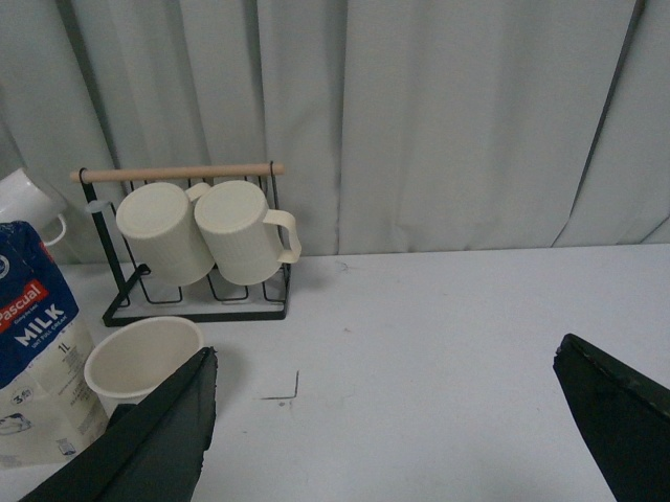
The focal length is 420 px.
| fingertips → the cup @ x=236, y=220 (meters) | 0.34 |
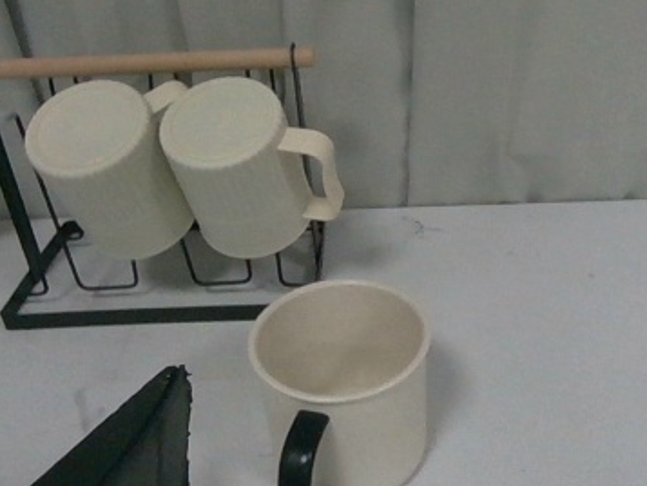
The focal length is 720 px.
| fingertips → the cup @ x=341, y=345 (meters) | 0.34 |
